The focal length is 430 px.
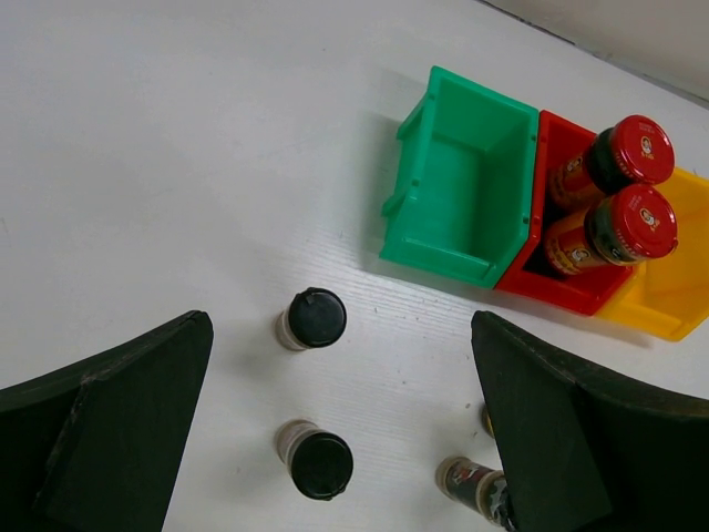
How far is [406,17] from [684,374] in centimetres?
53.3

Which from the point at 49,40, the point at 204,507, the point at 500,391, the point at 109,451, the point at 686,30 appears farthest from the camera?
the point at 686,30

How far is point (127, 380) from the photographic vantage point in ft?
0.313

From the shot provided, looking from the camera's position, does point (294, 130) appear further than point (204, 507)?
Yes

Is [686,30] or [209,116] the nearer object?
[209,116]

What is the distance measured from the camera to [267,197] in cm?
40.9

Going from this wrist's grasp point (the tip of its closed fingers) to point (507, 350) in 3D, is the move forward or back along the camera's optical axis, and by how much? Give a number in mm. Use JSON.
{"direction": "back", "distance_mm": 33}

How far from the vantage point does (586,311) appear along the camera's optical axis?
1.456ft

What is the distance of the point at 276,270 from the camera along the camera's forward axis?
15.62 inches

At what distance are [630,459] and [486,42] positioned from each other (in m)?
0.576

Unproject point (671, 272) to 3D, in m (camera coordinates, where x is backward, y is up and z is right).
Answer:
(-0.494, 0.000, 0.362)

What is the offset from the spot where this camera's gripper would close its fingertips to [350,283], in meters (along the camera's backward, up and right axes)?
(-0.264, 0.006, -0.001)

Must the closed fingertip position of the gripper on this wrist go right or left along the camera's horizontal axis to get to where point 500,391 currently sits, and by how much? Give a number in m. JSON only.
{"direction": "right", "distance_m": 0.046}

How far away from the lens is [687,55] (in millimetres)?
599

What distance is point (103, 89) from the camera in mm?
387

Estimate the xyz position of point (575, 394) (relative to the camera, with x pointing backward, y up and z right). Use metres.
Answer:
(-0.081, -0.023, 0.041)

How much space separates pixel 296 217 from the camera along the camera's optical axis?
413 mm

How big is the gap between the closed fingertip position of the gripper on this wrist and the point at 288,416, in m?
0.253

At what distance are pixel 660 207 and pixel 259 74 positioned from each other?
1.276 feet

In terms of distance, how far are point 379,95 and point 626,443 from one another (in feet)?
1.507

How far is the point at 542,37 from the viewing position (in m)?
0.563

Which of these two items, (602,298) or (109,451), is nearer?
(109,451)

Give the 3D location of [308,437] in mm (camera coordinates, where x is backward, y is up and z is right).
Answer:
(-279, -106, -32)

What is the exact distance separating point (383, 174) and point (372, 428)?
0.819 feet

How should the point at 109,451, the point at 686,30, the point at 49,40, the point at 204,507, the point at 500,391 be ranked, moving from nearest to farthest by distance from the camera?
the point at 109,451 < the point at 500,391 < the point at 204,507 < the point at 49,40 < the point at 686,30

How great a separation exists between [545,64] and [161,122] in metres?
0.470

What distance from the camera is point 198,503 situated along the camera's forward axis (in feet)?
1.115
